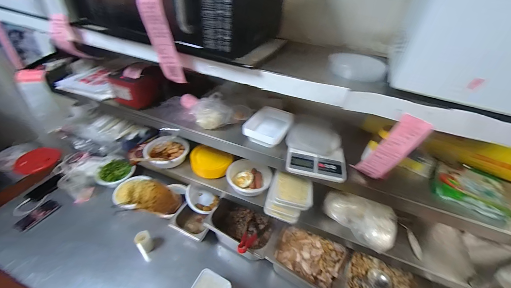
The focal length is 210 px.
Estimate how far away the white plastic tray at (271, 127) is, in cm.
69.3
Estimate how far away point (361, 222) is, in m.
0.674
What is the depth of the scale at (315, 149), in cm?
63.9
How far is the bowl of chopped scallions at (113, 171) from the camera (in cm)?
102.0
